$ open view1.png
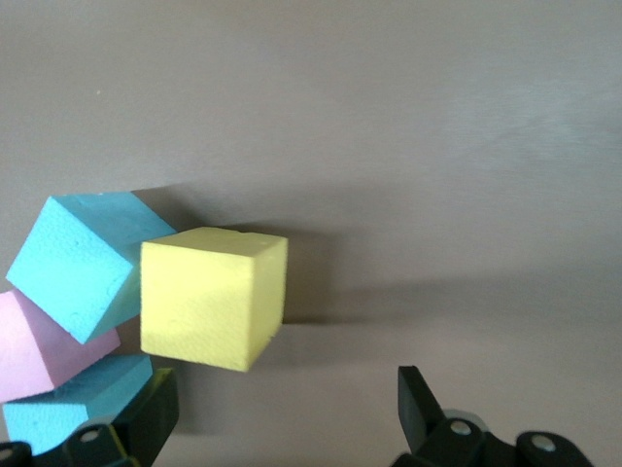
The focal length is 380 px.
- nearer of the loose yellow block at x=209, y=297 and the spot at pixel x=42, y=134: the loose yellow block at x=209, y=297
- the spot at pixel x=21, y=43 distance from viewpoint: 25.2 cm
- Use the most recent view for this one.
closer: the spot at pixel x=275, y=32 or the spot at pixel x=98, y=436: the spot at pixel x=98, y=436
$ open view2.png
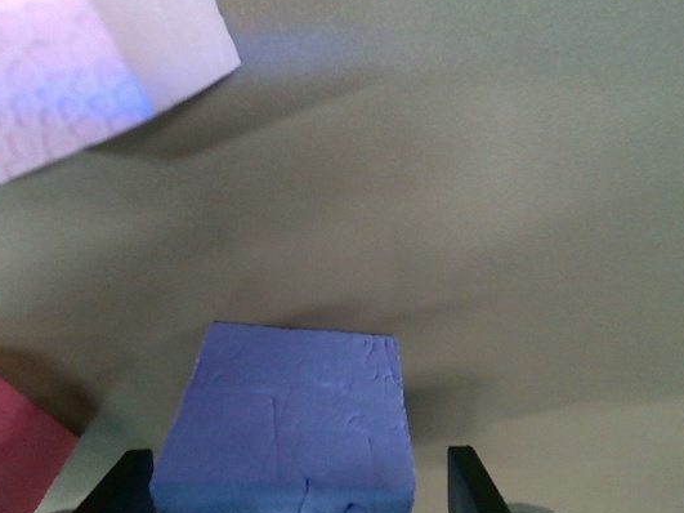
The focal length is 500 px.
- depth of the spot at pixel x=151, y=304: 16.0 cm
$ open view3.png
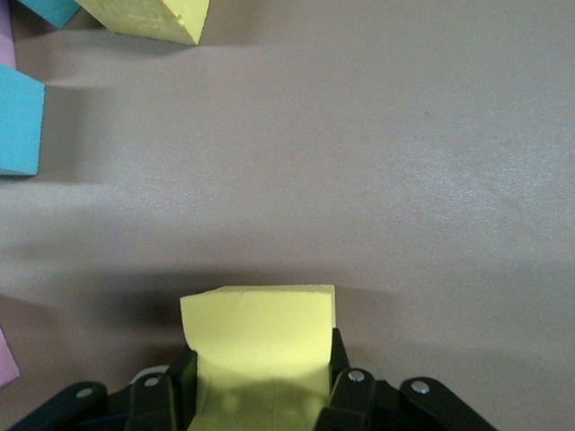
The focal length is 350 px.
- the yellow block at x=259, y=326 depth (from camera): 12.7 cm
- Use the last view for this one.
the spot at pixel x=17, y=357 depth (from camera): 21.2 cm
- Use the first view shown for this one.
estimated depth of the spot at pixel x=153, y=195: 25.1 cm
